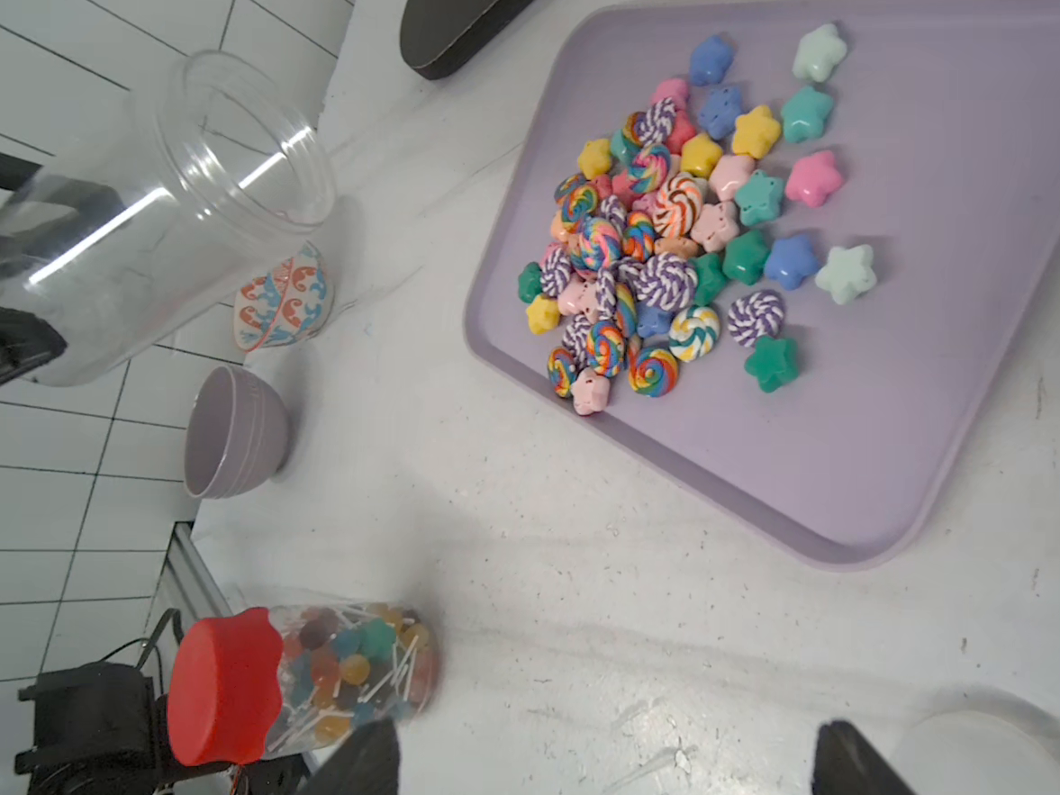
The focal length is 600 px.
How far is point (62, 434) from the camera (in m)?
0.620
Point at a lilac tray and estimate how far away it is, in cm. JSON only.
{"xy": [978, 85], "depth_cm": 24.2}
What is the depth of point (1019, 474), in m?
0.212
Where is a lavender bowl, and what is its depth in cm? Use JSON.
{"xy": [240, 422], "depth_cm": 51.8}
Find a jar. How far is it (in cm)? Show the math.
Location: (167, 209)
Endpoints: (40, 316), (291, 108)
Span in the image = √((291 - 40)² + (316 - 108)²) = 326 px
Real span ≈ 9.8 cm
Depth = focal length × real span / span in the image = 600 × 9.8 / 326 = 18.0 cm
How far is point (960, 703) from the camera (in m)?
0.211
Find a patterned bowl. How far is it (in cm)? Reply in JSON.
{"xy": [299, 299], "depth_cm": 53.5}
